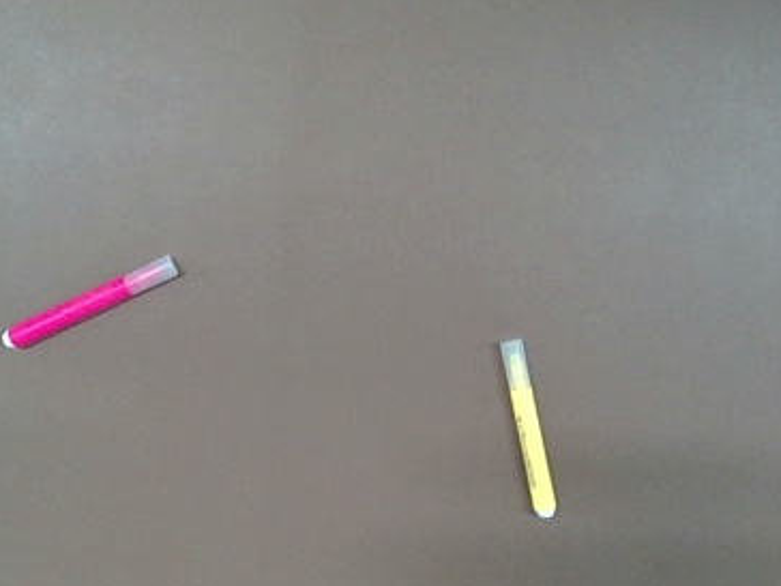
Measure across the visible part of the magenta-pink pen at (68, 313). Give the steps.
Physical size ≈ 13.3 cm
Edge pixels: (6, 343), (174, 263)
Apparent size = √((174 − 6)² + (343 − 263)²) = 186 px
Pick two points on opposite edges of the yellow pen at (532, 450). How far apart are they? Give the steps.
Physical size ≈ 13.2 cm
Edge pixels: (510, 339), (546, 516)
Apparent size = √((546 − 510)² + (516 − 339)²) = 181 px
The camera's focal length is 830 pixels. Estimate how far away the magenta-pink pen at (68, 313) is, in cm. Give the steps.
Distance = focal length × physical size ÷ apparent size = 830 × 13.3 ÷ 186 = 59.3 cm
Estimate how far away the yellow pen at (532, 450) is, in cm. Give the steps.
Distance = focal length × physical size ÷ apparent size = 830 × 13.2 ÷ 181 = 60.5 cm
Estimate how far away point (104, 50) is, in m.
0.564
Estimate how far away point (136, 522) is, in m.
0.613
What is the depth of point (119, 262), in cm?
58.6
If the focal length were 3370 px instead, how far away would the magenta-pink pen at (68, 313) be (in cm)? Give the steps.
Distance = focal length × physical size ÷ apparent size = 3370 × 13.3 ÷ 186 = 241.0 cm
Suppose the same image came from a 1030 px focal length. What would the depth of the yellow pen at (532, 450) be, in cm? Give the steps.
Distance = focal length × physical size ÷ apparent size = 1030 × 13.2 ÷ 181 = 75.1 cm
